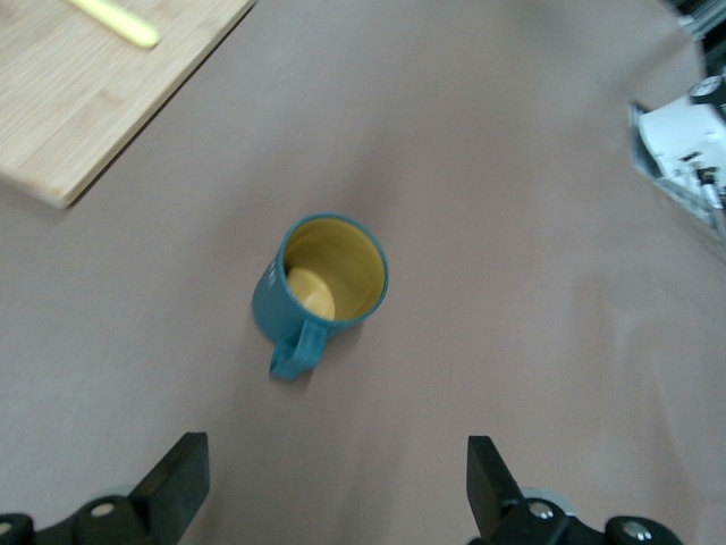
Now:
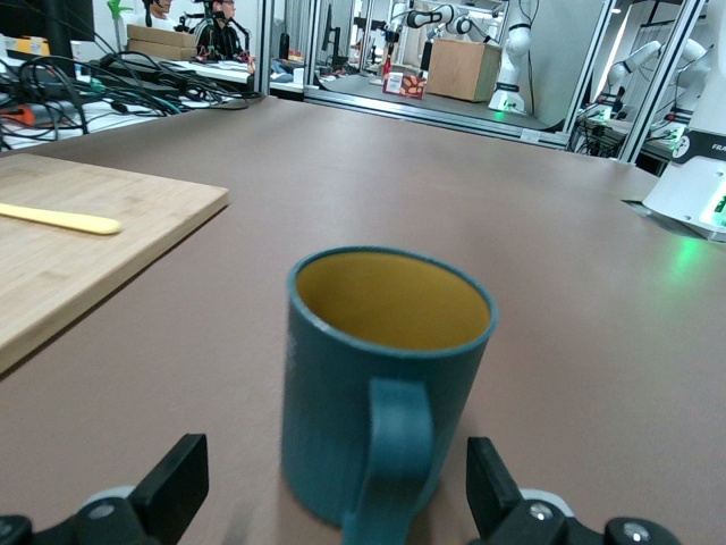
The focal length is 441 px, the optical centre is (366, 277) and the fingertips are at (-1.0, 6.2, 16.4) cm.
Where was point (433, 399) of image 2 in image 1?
[330, 334]
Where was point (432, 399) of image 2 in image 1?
[329, 335]
